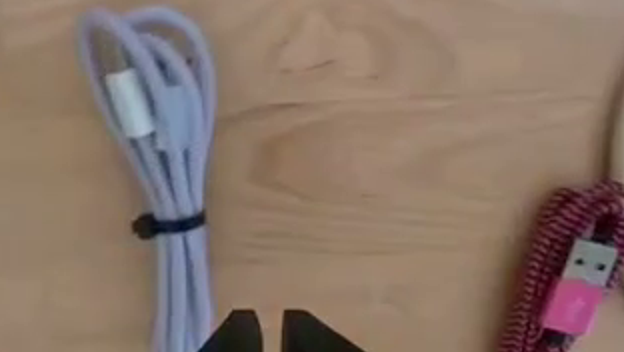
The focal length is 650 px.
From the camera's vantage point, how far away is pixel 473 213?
213 millimetres

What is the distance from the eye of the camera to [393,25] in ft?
0.63

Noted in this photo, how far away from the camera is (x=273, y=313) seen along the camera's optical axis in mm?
206

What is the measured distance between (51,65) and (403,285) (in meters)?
0.13

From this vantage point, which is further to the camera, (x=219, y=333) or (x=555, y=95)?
(x=555, y=95)

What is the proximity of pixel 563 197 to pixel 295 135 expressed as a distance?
88 millimetres

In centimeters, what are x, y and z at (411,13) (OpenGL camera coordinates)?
(2.7, 4.6, -19.3)

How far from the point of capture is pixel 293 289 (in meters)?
0.20

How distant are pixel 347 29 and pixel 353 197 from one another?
5.0cm

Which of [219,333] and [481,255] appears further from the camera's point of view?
[481,255]

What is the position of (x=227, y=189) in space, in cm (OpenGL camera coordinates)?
(-2.6, -0.4, -19.3)

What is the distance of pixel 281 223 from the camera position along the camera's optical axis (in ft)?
0.65

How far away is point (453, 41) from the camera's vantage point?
198 mm

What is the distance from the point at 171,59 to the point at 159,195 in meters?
0.04

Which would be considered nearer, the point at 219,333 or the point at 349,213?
the point at 219,333

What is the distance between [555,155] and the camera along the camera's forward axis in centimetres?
21.5

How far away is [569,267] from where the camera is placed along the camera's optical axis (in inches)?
8.32

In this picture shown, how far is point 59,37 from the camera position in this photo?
17.1 cm

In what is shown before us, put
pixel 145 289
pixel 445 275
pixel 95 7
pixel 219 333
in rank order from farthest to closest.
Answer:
1. pixel 445 275
2. pixel 145 289
3. pixel 95 7
4. pixel 219 333

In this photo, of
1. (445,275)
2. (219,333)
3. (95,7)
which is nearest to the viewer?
(219,333)

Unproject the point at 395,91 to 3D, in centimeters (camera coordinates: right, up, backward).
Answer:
(2.3, 2.4, -19.7)

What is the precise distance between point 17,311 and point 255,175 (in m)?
0.08

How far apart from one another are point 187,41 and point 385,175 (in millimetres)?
72
